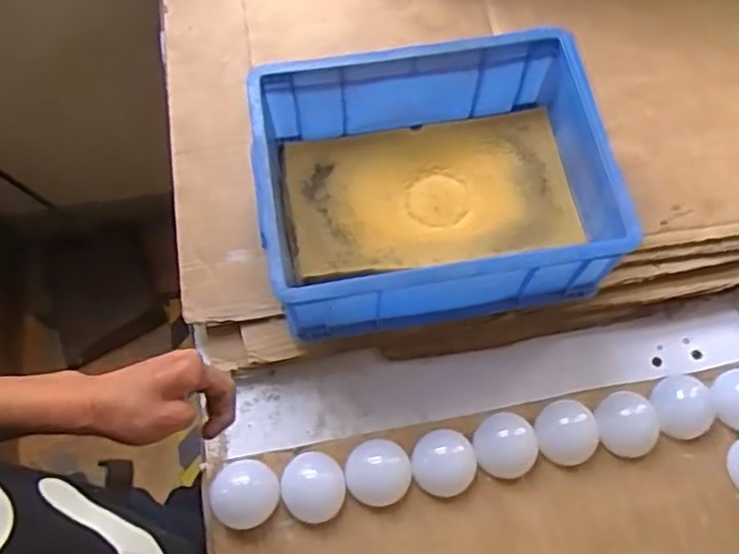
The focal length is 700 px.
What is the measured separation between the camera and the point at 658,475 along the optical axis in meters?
0.73

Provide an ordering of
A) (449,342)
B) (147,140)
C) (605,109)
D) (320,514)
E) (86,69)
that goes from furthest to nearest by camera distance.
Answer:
1. (147,140)
2. (86,69)
3. (605,109)
4. (449,342)
5. (320,514)

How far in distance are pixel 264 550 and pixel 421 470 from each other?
0.17 m

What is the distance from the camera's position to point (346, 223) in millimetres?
742

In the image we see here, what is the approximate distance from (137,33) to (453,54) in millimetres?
703

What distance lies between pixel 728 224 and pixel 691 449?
256 mm

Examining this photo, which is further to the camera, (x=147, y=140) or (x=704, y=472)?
(x=147, y=140)

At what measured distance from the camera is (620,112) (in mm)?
859

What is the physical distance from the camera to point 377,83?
74.8cm

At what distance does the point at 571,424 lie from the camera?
2.397ft

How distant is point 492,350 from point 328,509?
0.25 meters

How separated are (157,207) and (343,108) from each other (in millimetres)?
938

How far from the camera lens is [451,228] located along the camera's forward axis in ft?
2.44

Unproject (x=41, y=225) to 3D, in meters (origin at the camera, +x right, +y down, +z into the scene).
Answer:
(-0.710, -0.111, 1.517)

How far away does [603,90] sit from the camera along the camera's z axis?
2.857ft

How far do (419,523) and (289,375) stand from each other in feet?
0.69

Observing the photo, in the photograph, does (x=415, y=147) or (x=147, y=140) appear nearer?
(x=415, y=147)

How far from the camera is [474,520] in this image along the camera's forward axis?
70.6cm

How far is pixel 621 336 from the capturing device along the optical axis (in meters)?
0.80

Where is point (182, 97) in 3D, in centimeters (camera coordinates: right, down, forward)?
(-23.7, -22.8, 89.0)

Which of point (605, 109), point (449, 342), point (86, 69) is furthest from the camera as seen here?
point (86, 69)

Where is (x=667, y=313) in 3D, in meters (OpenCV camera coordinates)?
(0.344, 0.042, 0.808)
